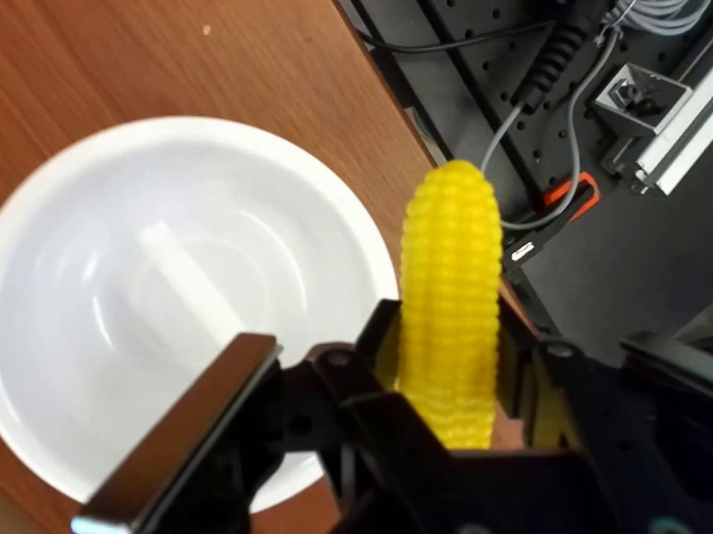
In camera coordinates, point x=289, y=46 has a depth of 324 millimeters.
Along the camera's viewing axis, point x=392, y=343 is 153 millimeters out.
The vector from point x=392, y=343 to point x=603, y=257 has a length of 364 millimeters.
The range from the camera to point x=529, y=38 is 398 millimeters.
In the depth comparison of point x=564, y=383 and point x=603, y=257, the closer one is point x=564, y=383.
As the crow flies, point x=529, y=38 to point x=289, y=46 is 185 millimeters.
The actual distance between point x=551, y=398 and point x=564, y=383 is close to 4 millimeters.
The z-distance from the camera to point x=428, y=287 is 152 millimeters.
